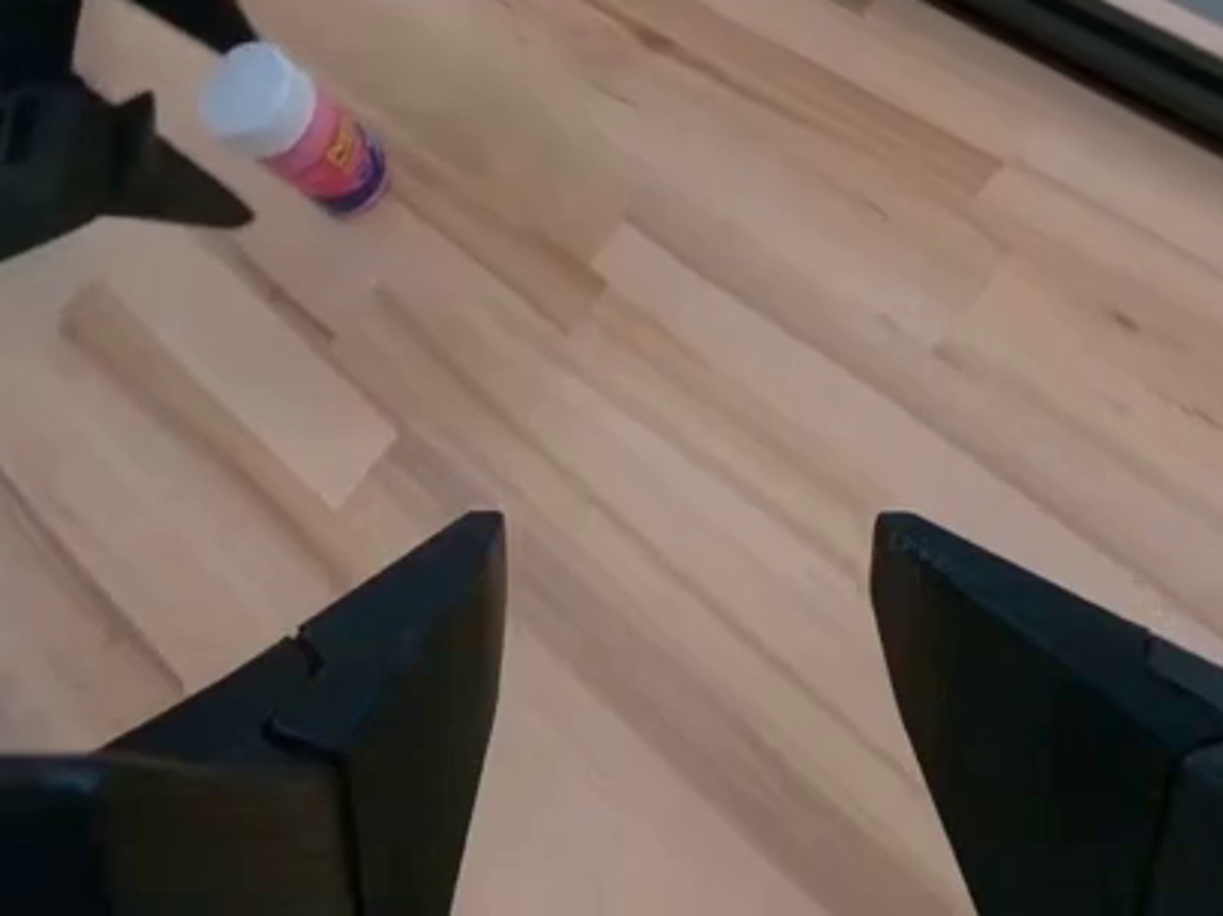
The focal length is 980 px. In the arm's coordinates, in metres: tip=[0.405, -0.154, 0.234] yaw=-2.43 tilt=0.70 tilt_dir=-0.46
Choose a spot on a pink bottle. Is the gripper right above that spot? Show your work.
Pink bottle: pixel (277, 118)
Spot straight below the gripper: (864, 621)
Gap right in the image ≈ -0.186 m
Gap up in the image ≈ 0.173 m
Image right, in the arm's axes = (cos(yaw), sin(yaw)) = (cos(-2.43), sin(-2.43)) = (-0.757, -0.653)
Image up, in the arm's axes = (-sin(yaw), cos(yaw)) = (0.653, -0.757)
Move = gap right · image right + gap up · image up = -0.186 · (-0.757, -0.653) + 0.173 · (0.653, -0.757) = (0.254, -0.010) m
Target = tip + move = (0.405, -0.154) + (0.254, -0.010) = (0.659, -0.164) m
Length of the move = √(0.254² + (-0.010)²) = 0.254 m
Lined up (within 0.02 m)? 0.254 ≥ 0.02, so no
